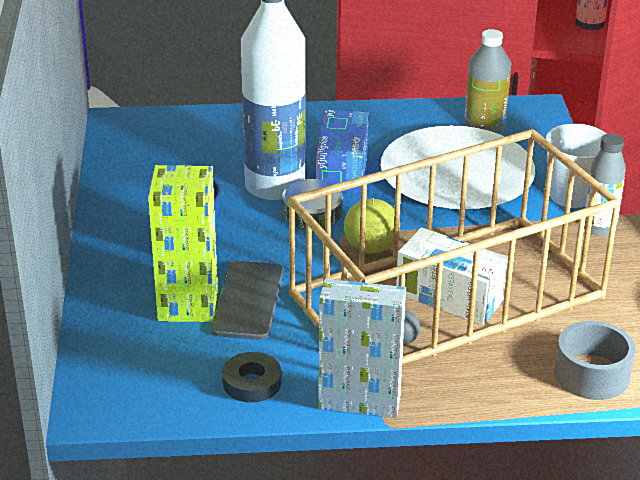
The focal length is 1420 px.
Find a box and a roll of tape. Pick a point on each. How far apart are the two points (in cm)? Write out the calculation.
Box: at (342, 147), depth ≈ 202.4 cm
Roll of tape: at (593, 375), depth ≈ 167.4 cm
Difference across the image ≈ 41.1 cm
Depth difference = 202.4 - 167.4 = 35.0 cm
Straight-line distance = √(difference across the image² + depth difference²) = √(41.1² + 35.0²) = 54.0 cm
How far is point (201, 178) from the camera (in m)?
1.731
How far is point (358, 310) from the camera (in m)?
1.583
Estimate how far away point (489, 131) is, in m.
2.160
